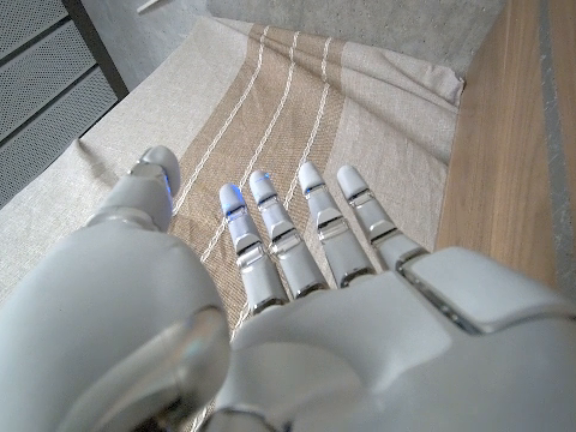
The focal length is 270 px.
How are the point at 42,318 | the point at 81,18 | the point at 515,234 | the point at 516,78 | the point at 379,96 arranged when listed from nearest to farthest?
1. the point at 42,318
2. the point at 515,234
3. the point at 516,78
4. the point at 379,96
5. the point at 81,18

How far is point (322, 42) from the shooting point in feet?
2.776

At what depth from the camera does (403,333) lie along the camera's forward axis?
61 millimetres

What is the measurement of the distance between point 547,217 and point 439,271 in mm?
284

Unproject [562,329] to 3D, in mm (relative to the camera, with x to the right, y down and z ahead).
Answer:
(52, 20, 52)

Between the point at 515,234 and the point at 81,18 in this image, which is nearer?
the point at 515,234

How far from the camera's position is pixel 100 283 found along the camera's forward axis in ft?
0.155

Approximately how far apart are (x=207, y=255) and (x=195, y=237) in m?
0.046

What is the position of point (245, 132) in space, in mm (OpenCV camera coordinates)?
(-106, -189, 661)

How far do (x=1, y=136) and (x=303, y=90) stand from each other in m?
1.260

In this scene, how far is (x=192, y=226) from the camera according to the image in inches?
20.71

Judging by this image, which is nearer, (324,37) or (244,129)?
(244,129)

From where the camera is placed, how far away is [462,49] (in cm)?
74.6

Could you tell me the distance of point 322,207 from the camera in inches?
5.50

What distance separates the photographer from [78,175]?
561 millimetres

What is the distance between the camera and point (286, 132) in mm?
661

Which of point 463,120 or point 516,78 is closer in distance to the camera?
point 516,78

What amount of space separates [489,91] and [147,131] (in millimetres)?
753

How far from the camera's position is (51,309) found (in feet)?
0.142

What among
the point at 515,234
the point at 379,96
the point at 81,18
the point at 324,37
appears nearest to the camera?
the point at 515,234

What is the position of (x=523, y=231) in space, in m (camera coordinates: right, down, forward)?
(0.252, 0.015, 0.294)

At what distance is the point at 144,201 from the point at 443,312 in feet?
0.293

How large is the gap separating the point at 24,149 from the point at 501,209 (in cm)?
165.3
